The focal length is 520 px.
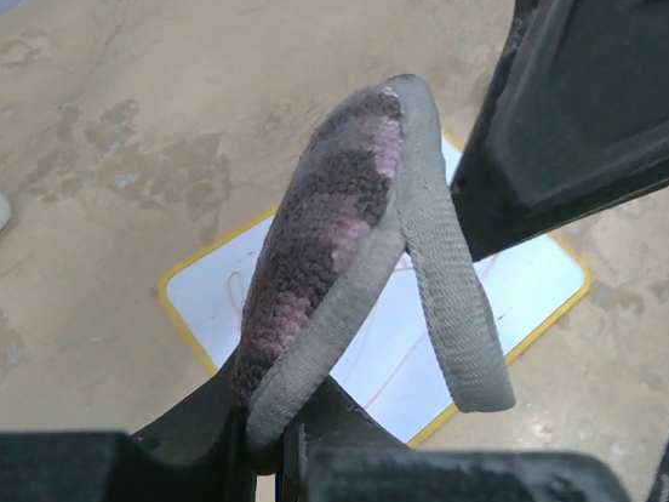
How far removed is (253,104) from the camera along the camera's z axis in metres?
0.49

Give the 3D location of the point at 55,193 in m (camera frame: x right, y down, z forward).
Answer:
(-0.231, -0.047, 0.416)

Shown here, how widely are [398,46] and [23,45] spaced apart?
0.37 metres

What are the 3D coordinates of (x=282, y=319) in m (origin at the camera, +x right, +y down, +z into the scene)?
(-0.008, 0.011, 0.083)

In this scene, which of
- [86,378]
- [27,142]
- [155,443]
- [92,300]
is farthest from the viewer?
[27,142]

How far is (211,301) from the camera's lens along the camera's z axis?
15.37 inches

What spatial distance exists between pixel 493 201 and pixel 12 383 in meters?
0.36

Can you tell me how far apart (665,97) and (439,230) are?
4.0cm

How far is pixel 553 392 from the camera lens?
0.40m

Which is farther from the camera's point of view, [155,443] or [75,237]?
[75,237]

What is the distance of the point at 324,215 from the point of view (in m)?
0.09

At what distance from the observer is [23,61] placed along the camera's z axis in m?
0.47

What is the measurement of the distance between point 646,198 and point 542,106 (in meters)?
0.48

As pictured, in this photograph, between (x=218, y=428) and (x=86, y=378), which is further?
(x=86, y=378)

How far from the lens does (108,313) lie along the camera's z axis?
14.83 inches

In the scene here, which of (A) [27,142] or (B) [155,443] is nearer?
(B) [155,443]

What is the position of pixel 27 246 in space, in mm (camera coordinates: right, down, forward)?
(-240, -3, 392)

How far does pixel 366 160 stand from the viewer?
8.5cm

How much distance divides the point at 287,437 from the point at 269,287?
2.4cm

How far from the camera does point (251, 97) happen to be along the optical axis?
49.0 cm

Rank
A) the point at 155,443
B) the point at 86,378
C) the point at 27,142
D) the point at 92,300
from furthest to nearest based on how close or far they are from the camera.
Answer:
the point at 27,142, the point at 92,300, the point at 86,378, the point at 155,443

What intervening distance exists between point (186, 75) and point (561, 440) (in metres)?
0.45

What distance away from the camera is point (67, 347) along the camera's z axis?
1.186ft
